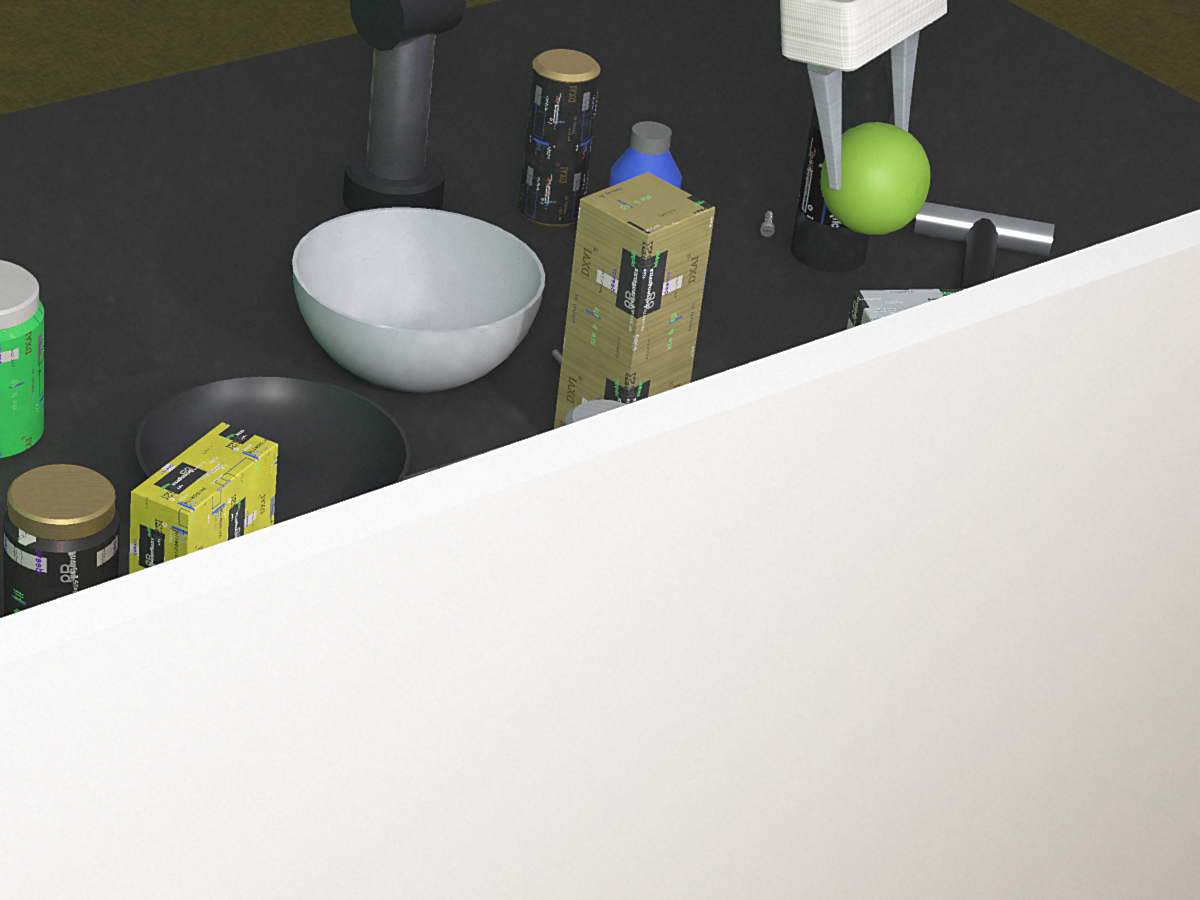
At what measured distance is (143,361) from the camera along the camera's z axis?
203.7 cm

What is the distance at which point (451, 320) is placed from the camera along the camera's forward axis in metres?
2.116

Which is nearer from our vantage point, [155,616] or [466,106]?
[155,616]

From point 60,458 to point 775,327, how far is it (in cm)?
56.4

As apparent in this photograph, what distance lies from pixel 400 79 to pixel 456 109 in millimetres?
242

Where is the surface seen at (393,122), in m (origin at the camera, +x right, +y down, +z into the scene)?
(-0.159, -0.253, 2.216)

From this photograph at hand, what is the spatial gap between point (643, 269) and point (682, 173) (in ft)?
1.668

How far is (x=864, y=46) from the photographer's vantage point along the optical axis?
5.995 feet

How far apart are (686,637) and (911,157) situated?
2.971 ft

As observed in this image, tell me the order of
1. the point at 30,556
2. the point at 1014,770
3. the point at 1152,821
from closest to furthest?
the point at 1014,770 → the point at 1152,821 → the point at 30,556

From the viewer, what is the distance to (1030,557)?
1.179 m

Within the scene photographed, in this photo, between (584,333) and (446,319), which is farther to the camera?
(446,319)

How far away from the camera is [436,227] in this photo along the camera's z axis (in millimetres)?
2118

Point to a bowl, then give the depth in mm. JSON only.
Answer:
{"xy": [416, 292], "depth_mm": 2124}

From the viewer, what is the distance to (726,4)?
2.680 m

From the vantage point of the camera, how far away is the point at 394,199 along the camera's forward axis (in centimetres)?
223.3

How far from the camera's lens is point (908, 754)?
119.3 centimetres

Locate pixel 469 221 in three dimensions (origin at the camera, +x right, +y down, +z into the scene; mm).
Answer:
(-96, -168, 2109)
